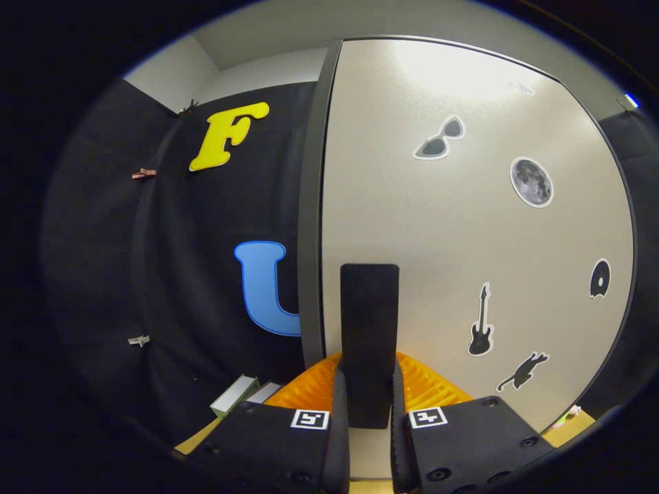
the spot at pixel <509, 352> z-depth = 11.1 centimeters
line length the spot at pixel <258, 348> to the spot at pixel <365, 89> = 84.0 centimeters
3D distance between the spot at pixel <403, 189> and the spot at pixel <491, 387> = 19.6 centimeters
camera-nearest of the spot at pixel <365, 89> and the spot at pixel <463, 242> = the spot at pixel <463, 242>
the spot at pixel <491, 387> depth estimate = 11.1 centimeters
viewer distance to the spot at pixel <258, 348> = 70.1 centimeters
